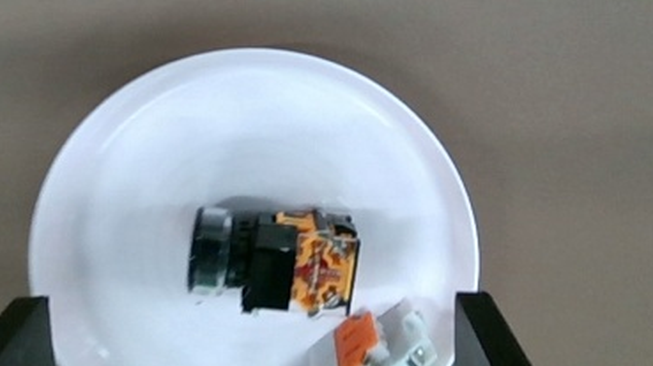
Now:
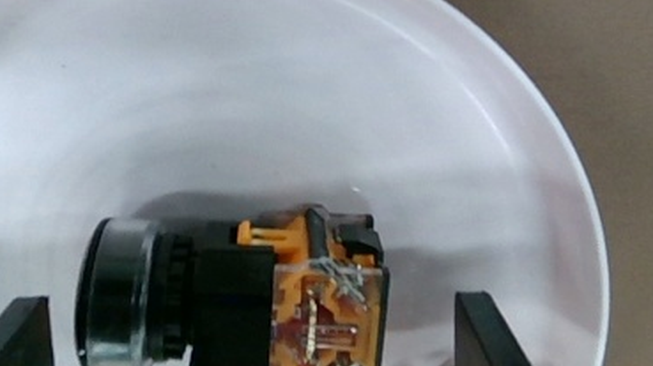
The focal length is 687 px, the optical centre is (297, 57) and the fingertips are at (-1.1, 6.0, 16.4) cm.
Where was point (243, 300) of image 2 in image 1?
[279, 253]
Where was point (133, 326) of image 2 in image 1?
[220, 265]
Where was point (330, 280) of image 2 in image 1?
[328, 243]
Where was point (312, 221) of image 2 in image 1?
[316, 216]
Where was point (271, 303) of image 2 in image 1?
[295, 255]
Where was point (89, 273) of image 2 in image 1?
[196, 234]
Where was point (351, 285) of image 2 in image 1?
[339, 247]
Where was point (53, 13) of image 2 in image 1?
[179, 90]
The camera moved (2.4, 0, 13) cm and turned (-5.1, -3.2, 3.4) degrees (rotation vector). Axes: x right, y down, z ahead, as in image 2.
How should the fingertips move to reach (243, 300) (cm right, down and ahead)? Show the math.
In image 1: (279, 253)
Lens distortion: small
With the camera's turn undone = (279, 253) rotated by (5.1, 3.2, -3.4) degrees = (327, 188)
Parallax in y = 188 - 300 = -112 px
Pixels from centre = 188 - 57 = 131 px
Depth = (focal length * move down - pixels from centre * move ahead) / parallax = (687 * 0 - 131 * 13) / (-112) = (0 - 1703) / (-112) = -1703 / (-112) = 15.2 cm
Right of the camera = (x - centre x) * depth / focal length = (243 - 297) * 15.2 / 687 = -1.2 cm
Down from the camera = (y - centre y) * depth / focal length = (300 - 57) * 15.2 / 687 = 5.4 cm
From the fingertips = (right, down, depth) - fingertips = (-1.2, 5.4, 15.2) - (-1.1, 6.0, 16.4) = (-0.1, -0.6, -1.2) cm
Would the fingertips close on that exact spot? yes
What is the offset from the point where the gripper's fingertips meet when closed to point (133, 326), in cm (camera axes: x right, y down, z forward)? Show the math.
In image 1: (220, 265)
Lens distortion: small
With the camera's turn undone = (220, 265) rotated by (5.1, 3.2, -3.4) degrees = (270, 202)
Parallax in x = 270 - 133 = 137 px
Pixels from centre = 270 - 297 = -27 px
Depth = (focal length * move right - pixels from centre * move ahead) / parallax = (687 * 2.4 - (-27) * 13) / 137 = (1648.8 - (-351)) / 137 = 1999.8 / 137 = 14.6 cm
Right of the camera = (x - centre x) * depth / focal length = (133 - 297) * 14.6 / 687 = -3.5 cm
Down from the camera = (y - centre y) * depth / focal length = (326 - 57) * 14.6 / 687 = 5.7 cm
From the fingertips = (right, down, depth) - fingertips = (-3.5, 5.7, 14.6) - (-1.1, 6.0, 16.4) = (-2.4, -0.3, -1.8) cm
Would the fingertips close on that exact spot? maybe
